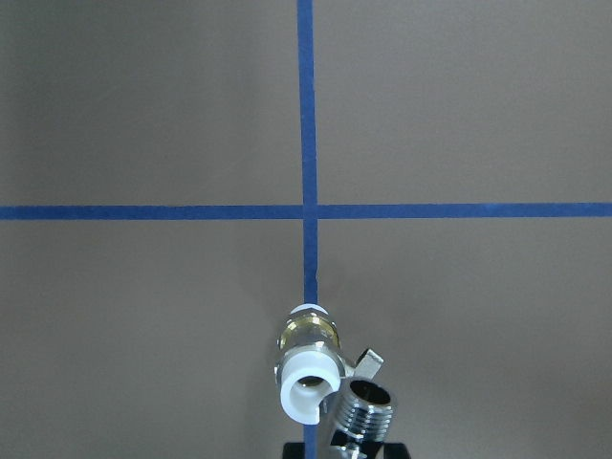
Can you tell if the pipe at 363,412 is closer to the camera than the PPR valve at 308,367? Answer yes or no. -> yes
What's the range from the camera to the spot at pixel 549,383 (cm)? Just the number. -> 32.9
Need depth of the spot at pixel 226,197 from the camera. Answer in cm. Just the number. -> 30.8
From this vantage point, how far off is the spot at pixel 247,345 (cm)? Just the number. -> 32.7
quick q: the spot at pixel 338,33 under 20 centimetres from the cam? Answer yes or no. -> no
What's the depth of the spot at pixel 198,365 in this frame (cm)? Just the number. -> 33.0
